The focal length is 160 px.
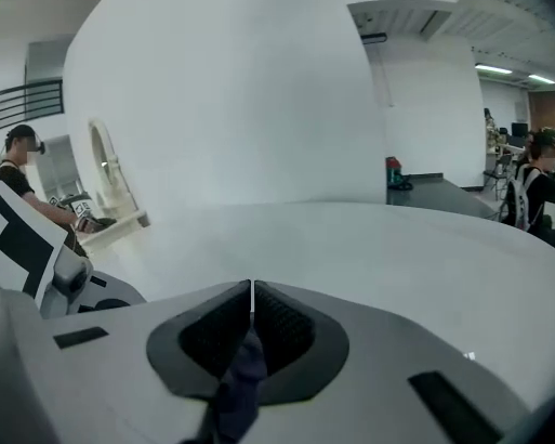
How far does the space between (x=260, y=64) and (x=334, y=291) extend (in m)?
0.547

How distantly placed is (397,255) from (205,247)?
0.393m

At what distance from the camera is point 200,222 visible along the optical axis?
0.519 metres

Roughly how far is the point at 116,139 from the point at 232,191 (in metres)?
1.017

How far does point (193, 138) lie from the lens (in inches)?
20.26

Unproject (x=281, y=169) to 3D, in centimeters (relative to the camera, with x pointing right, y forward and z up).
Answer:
(1.5, 47.3, 15.7)

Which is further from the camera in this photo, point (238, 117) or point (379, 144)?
point (238, 117)

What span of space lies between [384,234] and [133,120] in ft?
3.793

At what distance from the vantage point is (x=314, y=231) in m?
0.355

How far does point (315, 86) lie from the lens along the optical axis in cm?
32.6

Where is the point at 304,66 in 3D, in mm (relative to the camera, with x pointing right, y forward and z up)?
(82, 304, 383)

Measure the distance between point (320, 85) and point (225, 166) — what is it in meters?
0.391

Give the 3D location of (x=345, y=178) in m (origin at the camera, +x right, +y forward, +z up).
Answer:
(0.188, 0.425, 0.116)

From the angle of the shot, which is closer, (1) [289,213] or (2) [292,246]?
(2) [292,246]

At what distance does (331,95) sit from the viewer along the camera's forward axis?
0.328m

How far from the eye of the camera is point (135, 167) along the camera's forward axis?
2.407 ft

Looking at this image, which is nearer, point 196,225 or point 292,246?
point 292,246

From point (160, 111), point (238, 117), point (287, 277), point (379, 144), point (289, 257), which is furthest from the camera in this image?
point (160, 111)

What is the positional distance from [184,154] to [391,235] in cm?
72.5

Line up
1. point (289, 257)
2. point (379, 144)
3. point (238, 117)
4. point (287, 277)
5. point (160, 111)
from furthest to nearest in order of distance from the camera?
point (160, 111), point (238, 117), point (379, 144), point (289, 257), point (287, 277)

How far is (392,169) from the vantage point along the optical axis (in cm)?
231.7

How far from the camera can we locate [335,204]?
0.452 metres

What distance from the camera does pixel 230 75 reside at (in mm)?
359
